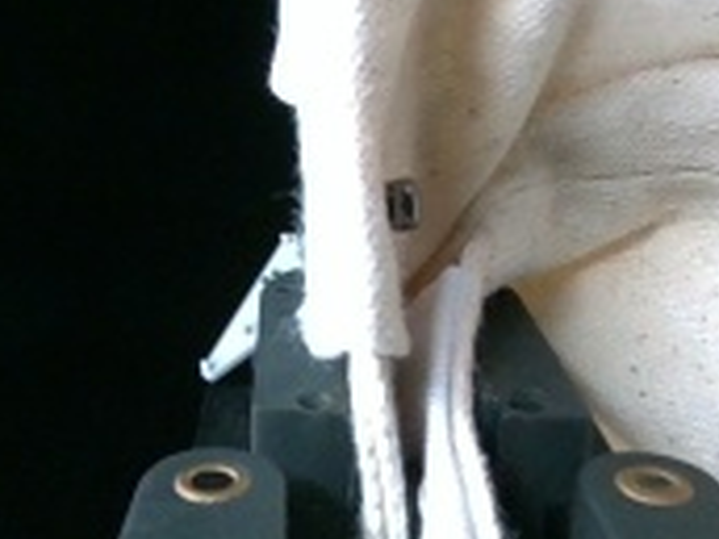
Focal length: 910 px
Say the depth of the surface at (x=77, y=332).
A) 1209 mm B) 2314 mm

A) 1209 mm

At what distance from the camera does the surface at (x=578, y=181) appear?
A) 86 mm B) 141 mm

B) 141 mm

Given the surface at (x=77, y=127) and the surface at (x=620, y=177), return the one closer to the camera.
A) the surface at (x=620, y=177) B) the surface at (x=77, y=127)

A) the surface at (x=620, y=177)

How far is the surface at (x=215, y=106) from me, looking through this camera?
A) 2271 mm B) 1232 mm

B) 1232 mm

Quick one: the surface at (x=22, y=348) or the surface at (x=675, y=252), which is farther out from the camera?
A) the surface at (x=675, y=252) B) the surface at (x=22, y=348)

B) the surface at (x=22, y=348)

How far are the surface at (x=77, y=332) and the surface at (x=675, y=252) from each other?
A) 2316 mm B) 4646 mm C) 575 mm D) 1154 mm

D) 1154 mm

